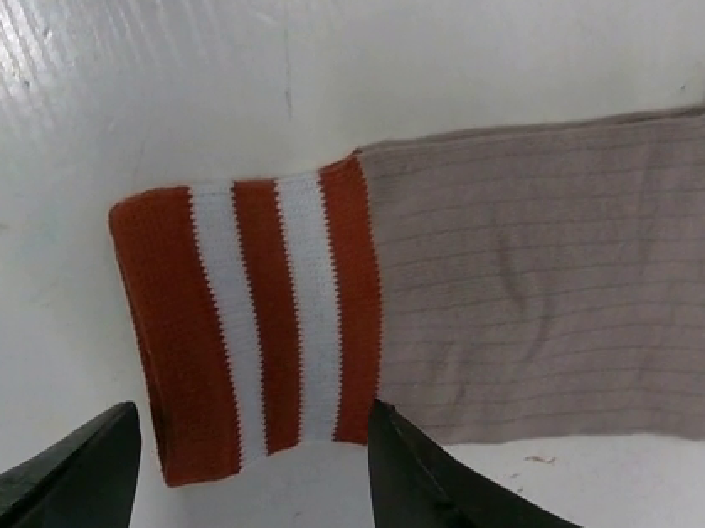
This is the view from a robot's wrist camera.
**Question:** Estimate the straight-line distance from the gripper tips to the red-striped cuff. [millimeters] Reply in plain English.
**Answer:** The fingertips are 31 mm from the red-striped cuff.

